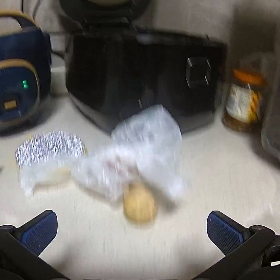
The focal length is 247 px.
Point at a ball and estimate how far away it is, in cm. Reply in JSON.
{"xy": [140, 200], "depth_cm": 24.9}
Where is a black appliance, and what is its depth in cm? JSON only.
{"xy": [144, 74], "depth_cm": 33.5}
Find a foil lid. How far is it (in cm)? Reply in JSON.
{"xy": [49, 146], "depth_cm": 37.6}
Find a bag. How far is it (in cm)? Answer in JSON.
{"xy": [137, 153], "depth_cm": 30.5}
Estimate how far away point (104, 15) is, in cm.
52.2
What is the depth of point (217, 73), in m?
0.387
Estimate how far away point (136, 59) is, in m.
0.326
